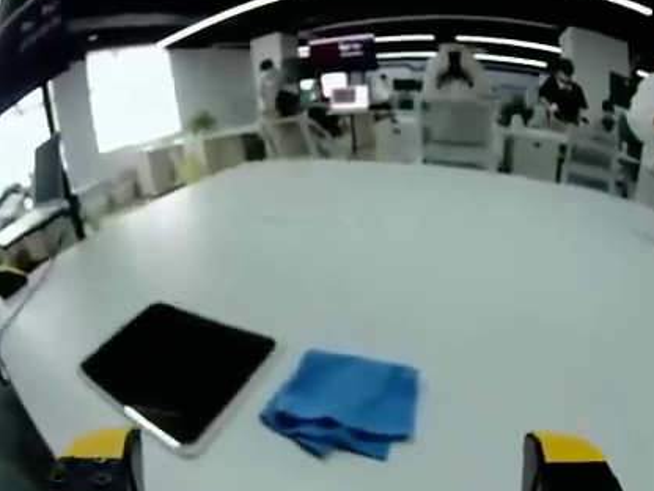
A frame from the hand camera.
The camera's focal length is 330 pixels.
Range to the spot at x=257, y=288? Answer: 0.5 m.
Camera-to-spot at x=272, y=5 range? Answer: 4.4 m.
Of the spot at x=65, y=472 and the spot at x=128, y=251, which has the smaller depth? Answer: The spot at x=65, y=472.
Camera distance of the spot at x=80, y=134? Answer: 3.6 m.
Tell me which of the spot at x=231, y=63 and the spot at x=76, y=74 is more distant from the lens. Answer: The spot at x=231, y=63.
